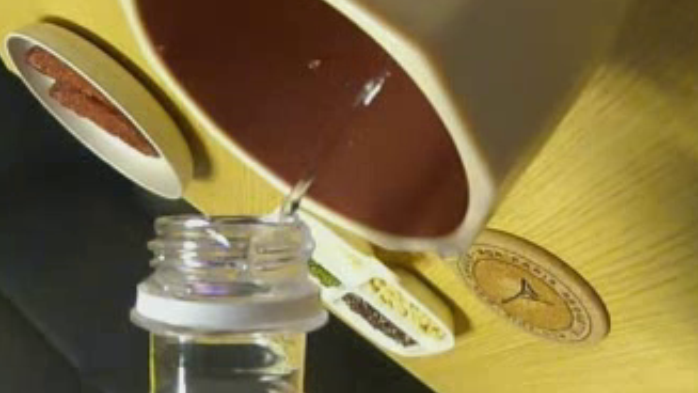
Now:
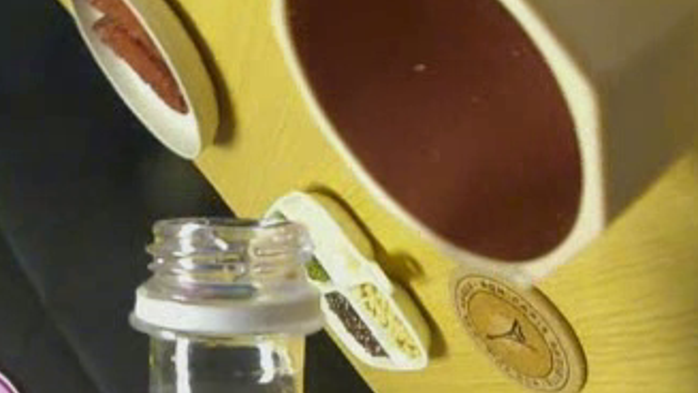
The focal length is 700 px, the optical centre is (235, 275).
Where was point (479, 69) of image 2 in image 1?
[355, 53]
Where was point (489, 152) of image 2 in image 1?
[396, 131]
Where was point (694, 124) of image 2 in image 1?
[588, 48]
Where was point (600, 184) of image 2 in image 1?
[473, 143]
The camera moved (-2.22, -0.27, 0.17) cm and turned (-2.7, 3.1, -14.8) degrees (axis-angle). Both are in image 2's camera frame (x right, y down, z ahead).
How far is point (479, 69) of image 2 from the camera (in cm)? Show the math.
Same point in image 1: (355, 53)
Lens distortion: too large to triangulate
Depth ≈ 18.1 cm
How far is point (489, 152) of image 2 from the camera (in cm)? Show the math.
Same point in image 1: (396, 131)
Lens distortion: too large to triangulate
Depth ≈ 17.1 cm
